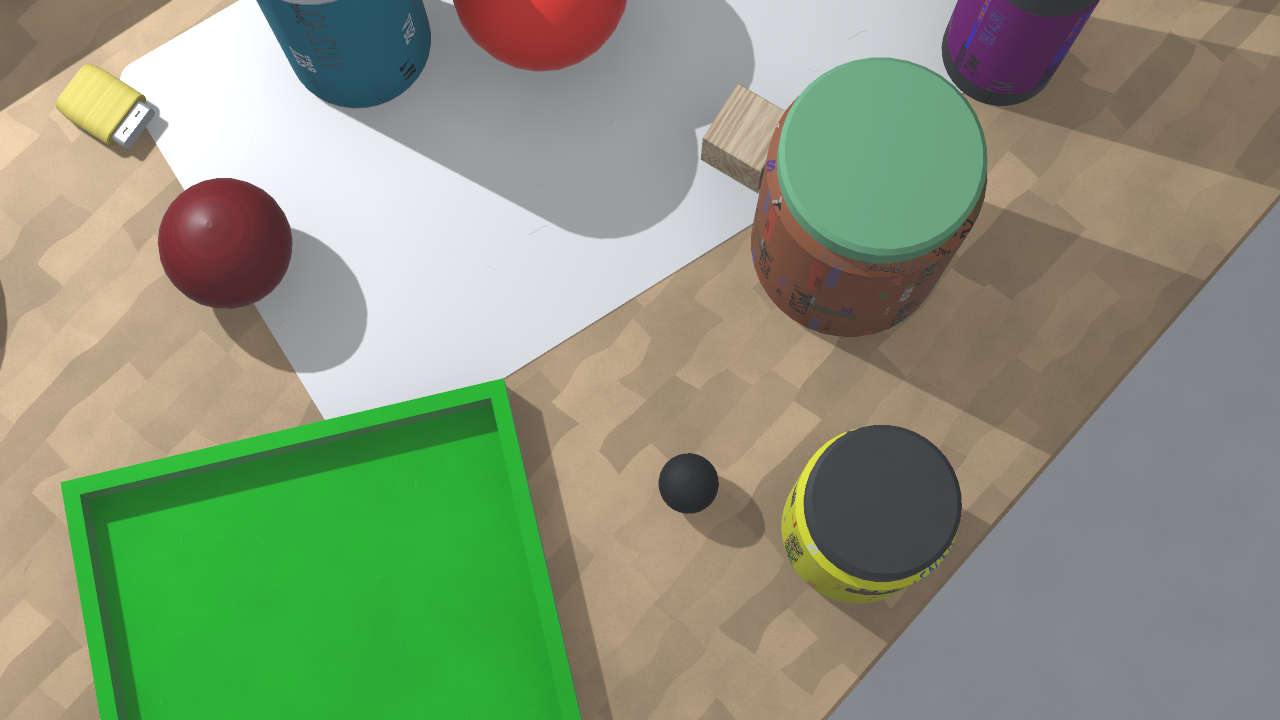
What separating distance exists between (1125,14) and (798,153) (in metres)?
0.237

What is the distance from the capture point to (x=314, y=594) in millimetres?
732

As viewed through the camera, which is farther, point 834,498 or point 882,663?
point 882,663

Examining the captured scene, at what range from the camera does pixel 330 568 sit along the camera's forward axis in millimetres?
734

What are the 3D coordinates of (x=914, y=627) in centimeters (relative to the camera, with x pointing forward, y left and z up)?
(164.9, -26.6, -25.9)

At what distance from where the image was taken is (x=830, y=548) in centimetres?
64.3

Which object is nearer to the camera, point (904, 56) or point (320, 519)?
point (320, 519)

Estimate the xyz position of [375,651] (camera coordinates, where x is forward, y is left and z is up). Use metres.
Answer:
(0.726, 0.113, -0.124)

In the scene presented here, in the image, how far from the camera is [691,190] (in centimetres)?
77.3

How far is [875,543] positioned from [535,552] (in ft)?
0.508

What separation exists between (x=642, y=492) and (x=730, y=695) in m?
0.095

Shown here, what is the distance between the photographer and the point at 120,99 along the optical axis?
0.769 metres

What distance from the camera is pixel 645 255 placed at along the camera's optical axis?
76.6 cm

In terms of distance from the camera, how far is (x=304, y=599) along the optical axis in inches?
28.79

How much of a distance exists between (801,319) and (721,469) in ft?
0.244

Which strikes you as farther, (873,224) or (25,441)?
(25,441)

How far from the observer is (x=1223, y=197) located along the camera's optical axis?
0.772 m
